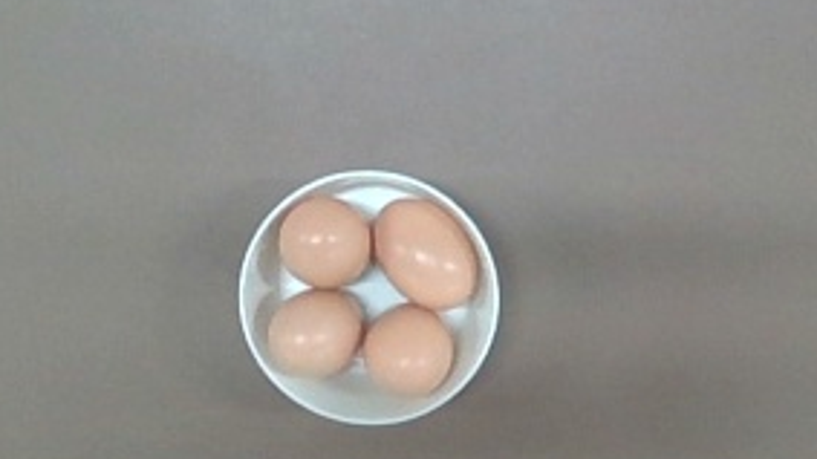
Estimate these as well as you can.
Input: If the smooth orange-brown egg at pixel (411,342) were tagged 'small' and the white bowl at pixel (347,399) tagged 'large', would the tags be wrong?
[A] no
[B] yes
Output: A
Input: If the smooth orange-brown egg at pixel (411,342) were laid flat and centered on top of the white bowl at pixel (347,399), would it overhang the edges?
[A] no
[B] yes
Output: A
